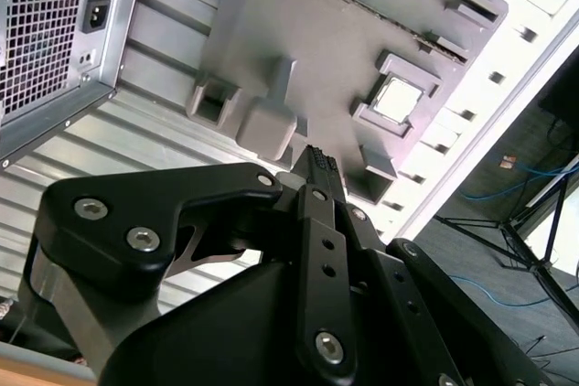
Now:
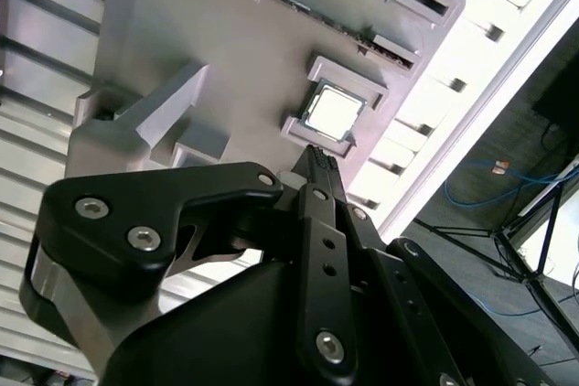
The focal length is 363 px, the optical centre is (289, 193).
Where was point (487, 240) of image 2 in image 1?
[495, 231]
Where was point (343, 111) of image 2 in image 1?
[406, 98]
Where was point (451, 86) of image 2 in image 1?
[491, 78]
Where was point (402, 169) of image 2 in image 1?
[447, 149]
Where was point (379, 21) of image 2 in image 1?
[436, 25]
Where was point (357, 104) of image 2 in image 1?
[417, 93]
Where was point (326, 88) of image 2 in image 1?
[393, 79]
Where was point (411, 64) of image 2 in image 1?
[465, 60]
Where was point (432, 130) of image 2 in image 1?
[474, 115]
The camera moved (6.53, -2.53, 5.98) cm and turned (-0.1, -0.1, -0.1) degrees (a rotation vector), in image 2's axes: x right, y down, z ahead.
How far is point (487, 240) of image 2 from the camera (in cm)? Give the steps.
Same point in image 1: (495, 231)
Lens distortion: small
Without the rotation = (495, 231) rotated by (0.1, 0.1, 0.1) degrees = (496, 231)
Parallax in x = 496 − 487 = 9 px, too small to triangulate
Depth by eye ≈ 134.8 cm
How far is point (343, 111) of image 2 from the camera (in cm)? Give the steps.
Same point in image 1: (406, 98)
Lens distortion: small
Without the rotation = (406, 98) rotated by (0.1, 0.1, 0.1) degrees = (407, 97)
Parallax in x = 407 − 343 = 64 px
Pixels from centre = 407 − 289 = 118 px
Depth = (focal length × move right − pixels from centre × move ahead) / parallax = (363 × 6.53 − 118 × 5.98) / 64 = (2370.39 − 705.64) / 64 = 1664.75 / 64 = 26.0 cm
